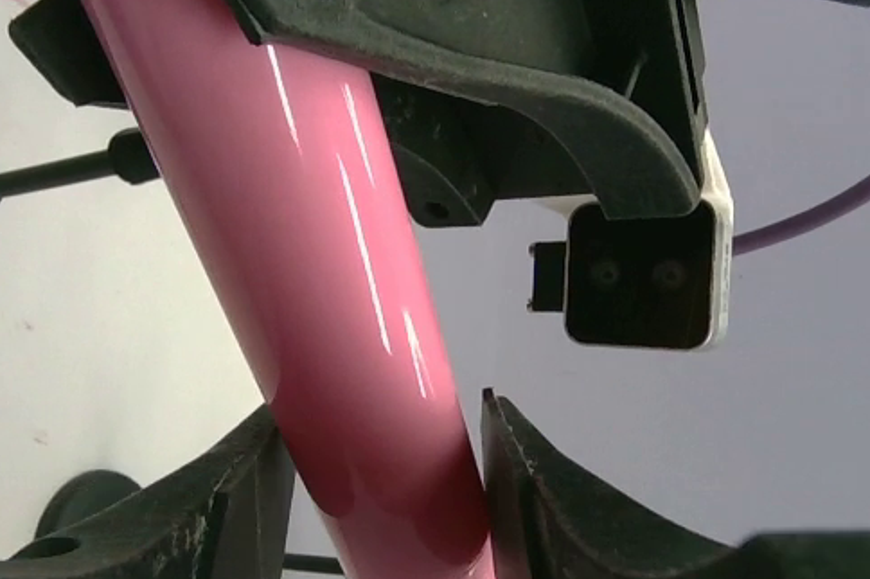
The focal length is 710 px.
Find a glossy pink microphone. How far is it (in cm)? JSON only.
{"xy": [265, 137], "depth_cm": 8.8}
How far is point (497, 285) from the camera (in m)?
0.790
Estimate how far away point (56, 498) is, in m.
0.528
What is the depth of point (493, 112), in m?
0.165
